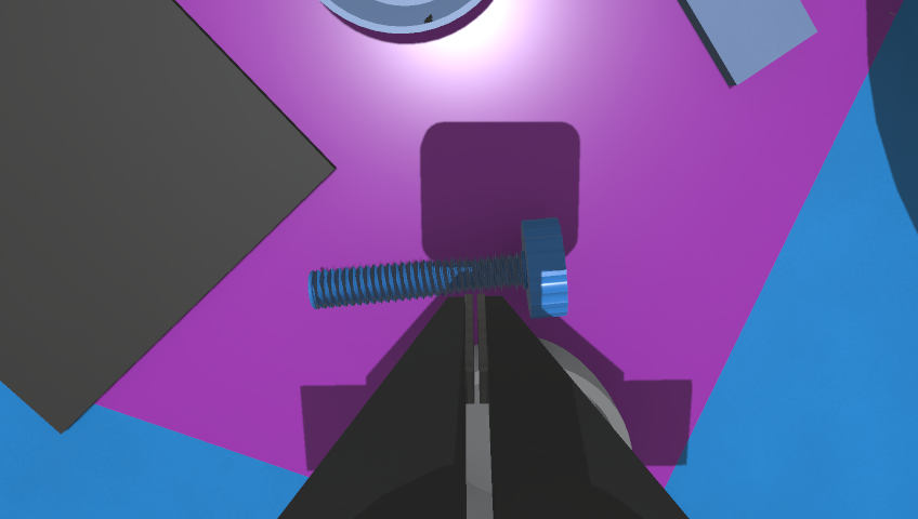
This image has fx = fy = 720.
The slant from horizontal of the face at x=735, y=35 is 0°.
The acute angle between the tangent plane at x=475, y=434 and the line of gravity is 90°.
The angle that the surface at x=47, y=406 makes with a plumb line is 90°.
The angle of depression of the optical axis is 77°.
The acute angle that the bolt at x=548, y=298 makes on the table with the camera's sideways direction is 6°.
